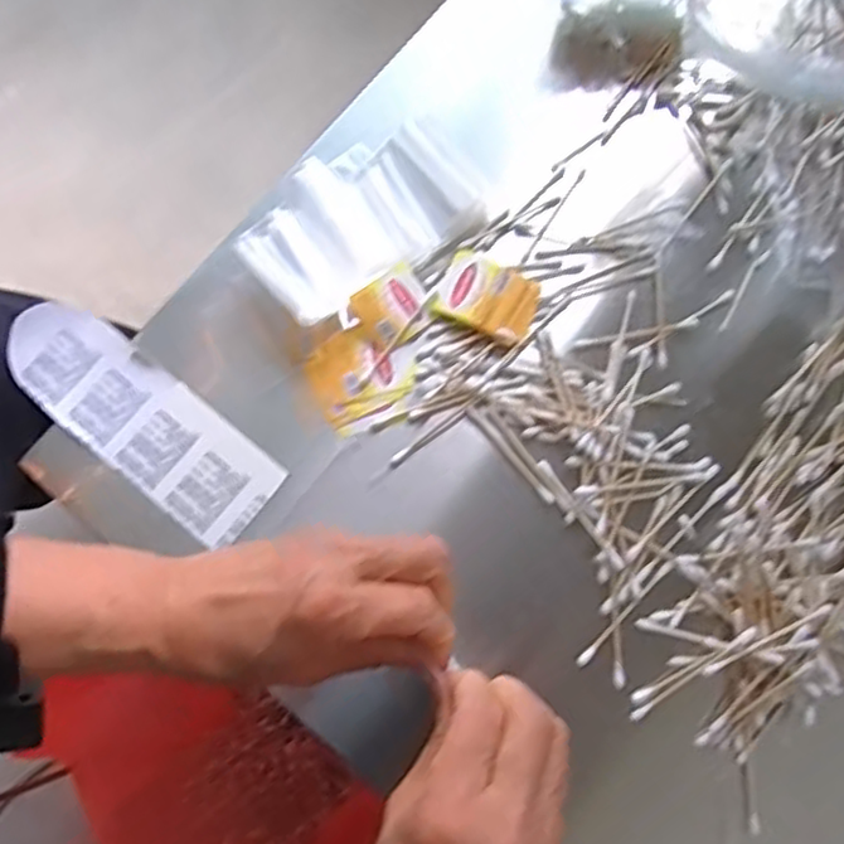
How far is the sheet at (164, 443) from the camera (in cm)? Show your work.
Edge pixels: (9, 335), (243, 532)
Physical size ≈ 17.9 cm
Size in the image = √((243 - 9)² + (532 - 335)²) = 306 px
Focal length ≈ 800 px
Distance = focal length · physical size / size in the image = 800 · 17.9 / 306 = 46.8 cm
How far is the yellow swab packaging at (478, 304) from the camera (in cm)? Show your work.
Edge pixels: (442, 277), (533, 318)
Physical size ≈ 5.8 cm
Size in the image = √((533 - 442)² + (318 - 277)²) = 100 px
Distance = focal length · physical size / size in the image = 800 · 5.8 / 100 = 46.4 cm
